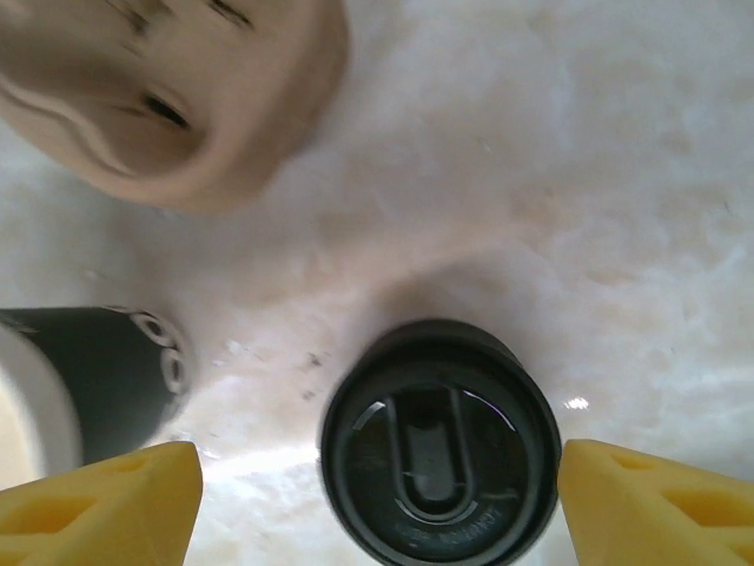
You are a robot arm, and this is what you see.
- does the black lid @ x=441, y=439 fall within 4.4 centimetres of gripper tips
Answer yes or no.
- No.
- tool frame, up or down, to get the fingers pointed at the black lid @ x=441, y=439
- Down.
